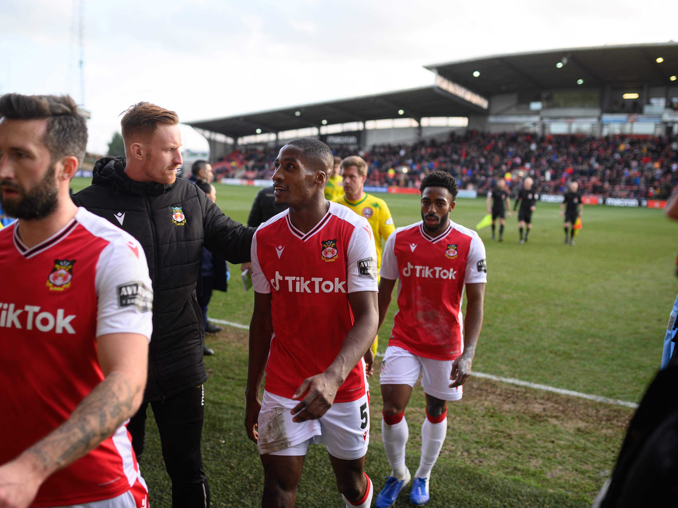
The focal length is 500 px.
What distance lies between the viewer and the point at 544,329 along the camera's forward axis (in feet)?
25.8

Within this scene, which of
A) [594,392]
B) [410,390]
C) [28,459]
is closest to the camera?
[28,459]

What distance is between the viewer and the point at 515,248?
16.3 meters

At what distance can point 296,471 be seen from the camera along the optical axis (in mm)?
2791

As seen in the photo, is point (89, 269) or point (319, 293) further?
point (319, 293)

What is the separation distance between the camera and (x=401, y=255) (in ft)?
13.3

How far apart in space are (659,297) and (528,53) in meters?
34.2

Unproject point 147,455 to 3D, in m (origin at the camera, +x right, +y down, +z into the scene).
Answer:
(-1.54, 1.62, 4.01)

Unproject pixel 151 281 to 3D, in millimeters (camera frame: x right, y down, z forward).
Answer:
(-1072, 157, 2864)

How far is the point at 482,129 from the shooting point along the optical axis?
5281 cm

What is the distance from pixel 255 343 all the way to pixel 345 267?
77 centimetres

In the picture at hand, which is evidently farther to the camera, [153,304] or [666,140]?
[666,140]

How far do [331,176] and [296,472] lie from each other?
519 centimetres

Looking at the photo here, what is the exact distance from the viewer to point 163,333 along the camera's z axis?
2917mm

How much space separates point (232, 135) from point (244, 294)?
2500 inches

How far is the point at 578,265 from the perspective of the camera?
13585 mm

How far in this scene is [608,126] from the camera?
46.8 metres

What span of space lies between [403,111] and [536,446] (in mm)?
52533

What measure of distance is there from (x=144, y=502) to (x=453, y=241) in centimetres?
280

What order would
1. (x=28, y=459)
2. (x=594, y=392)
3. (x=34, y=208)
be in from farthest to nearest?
(x=594, y=392)
(x=34, y=208)
(x=28, y=459)

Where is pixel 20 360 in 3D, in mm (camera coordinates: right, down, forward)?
(-1115, 372, 1742)

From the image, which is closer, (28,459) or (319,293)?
(28,459)

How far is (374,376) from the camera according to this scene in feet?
19.7
